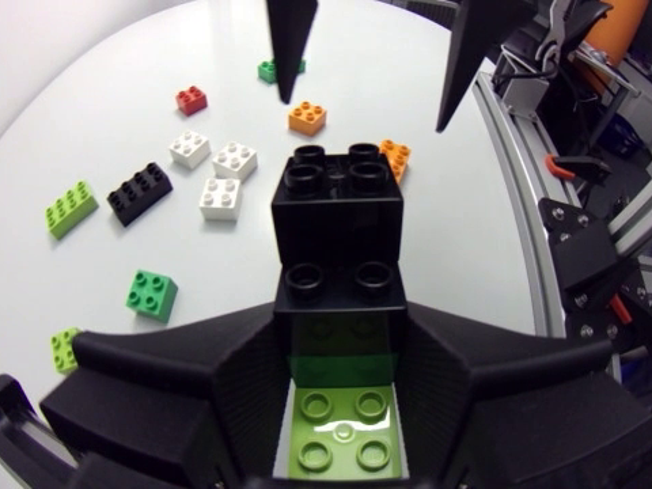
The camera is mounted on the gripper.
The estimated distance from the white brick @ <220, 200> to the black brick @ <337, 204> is 19.4 cm.
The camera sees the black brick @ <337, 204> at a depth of 7.8 cm.
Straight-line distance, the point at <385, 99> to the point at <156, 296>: 35.3 cm.
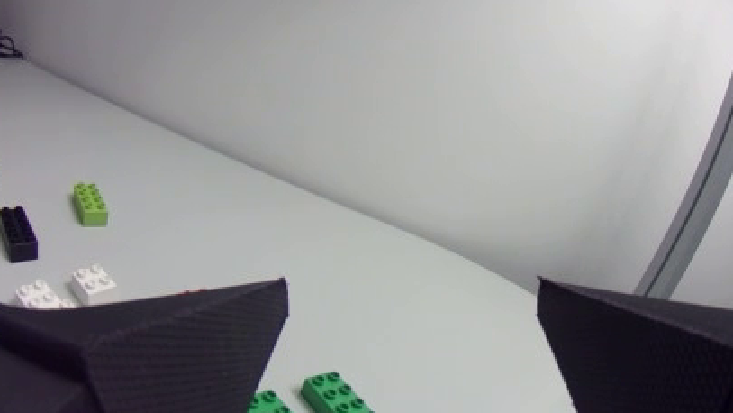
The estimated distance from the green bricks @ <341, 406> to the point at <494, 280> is 51.2 cm.
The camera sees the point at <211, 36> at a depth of 73.2 cm.
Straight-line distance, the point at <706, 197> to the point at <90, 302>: 83.8 cm.
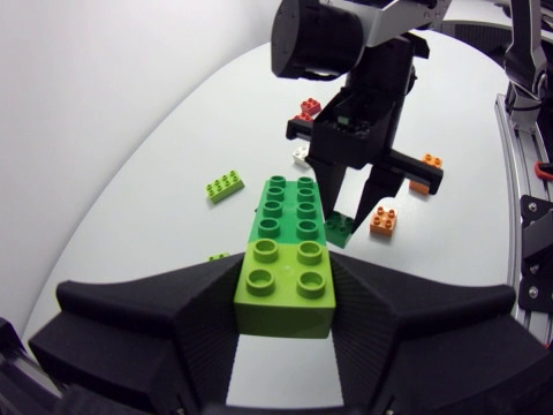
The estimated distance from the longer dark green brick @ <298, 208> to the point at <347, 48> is 12.6 cm.
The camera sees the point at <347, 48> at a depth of 15.7 cm.
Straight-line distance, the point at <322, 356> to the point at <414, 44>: 33.0 cm.
